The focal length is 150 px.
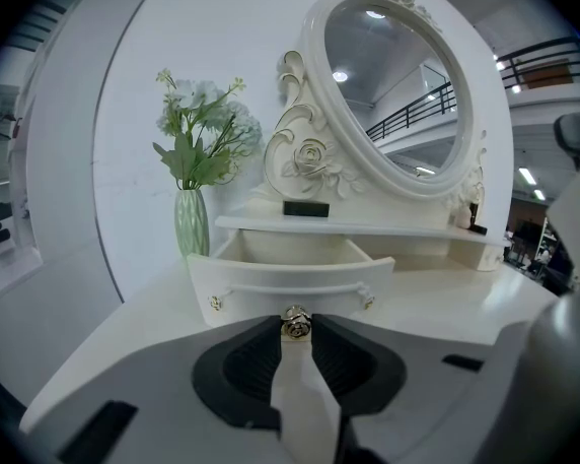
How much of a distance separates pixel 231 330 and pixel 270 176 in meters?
0.254

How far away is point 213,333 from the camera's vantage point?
2.64 inches

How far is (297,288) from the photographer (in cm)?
10.4

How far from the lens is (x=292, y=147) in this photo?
0.858 ft

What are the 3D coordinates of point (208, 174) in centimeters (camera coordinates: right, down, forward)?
(-12.1, -8.6, 20.4)

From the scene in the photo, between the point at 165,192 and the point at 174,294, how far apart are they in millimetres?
266

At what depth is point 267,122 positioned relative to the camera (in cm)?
25.0

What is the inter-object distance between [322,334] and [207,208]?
1.162 ft

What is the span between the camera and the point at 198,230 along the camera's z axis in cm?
21.5

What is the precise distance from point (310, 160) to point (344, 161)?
73mm

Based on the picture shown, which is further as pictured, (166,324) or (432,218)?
(432,218)

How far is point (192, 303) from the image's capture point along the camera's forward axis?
0.512 ft

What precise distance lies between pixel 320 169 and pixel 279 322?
0.252m

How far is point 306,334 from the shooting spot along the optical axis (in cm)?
9.5

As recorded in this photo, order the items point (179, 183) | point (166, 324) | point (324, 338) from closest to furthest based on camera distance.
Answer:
point (324, 338)
point (166, 324)
point (179, 183)

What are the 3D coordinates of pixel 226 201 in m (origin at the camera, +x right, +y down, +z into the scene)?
(-0.144, -0.070, 0.330)

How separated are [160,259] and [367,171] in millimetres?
553

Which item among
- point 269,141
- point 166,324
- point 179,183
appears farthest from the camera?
point 269,141

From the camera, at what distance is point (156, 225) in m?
0.326

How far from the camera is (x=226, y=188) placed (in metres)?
0.320

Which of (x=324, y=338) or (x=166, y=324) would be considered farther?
(x=166, y=324)

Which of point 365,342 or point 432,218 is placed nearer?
point 365,342

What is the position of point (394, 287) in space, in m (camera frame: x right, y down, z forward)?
(0.163, 0.086, 0.199)
